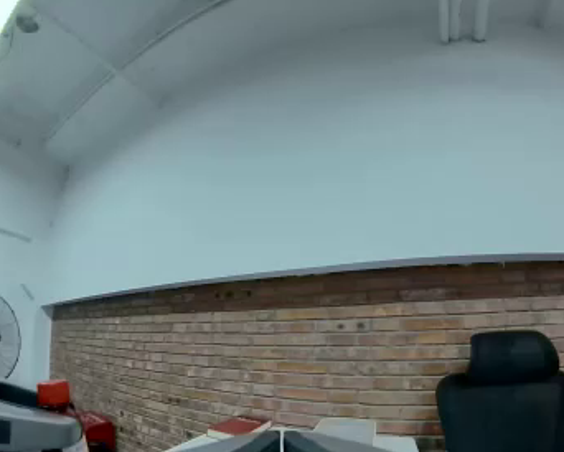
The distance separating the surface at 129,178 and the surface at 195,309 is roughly 1.10 m.
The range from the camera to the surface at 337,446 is 0.07 m.
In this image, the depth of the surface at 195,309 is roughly 1.22 m.
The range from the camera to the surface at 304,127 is 1.20 m.
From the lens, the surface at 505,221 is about 0.73 m away.
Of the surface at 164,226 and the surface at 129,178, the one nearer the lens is the surface at 164,226.
